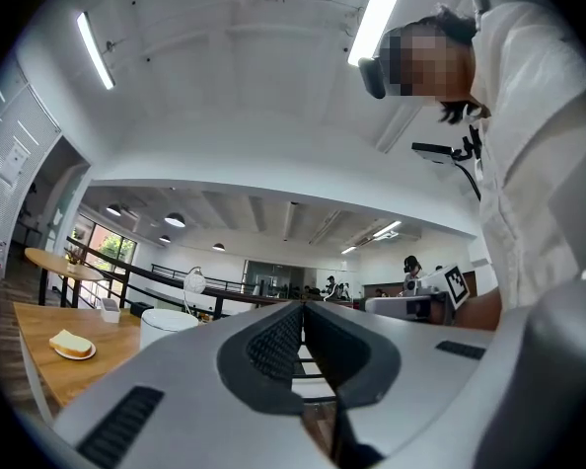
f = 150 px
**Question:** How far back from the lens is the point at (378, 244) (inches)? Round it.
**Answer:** 228 in or so.

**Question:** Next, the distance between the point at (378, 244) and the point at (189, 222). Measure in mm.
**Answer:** 8369 mm or so.

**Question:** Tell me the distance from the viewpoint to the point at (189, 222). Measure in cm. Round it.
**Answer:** Depth: 602 cm.

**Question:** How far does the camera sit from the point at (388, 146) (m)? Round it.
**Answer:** Roughly 2.06 m.

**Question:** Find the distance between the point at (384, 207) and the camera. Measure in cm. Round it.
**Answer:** 182 cm from the camera.

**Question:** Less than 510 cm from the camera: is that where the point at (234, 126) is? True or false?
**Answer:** True

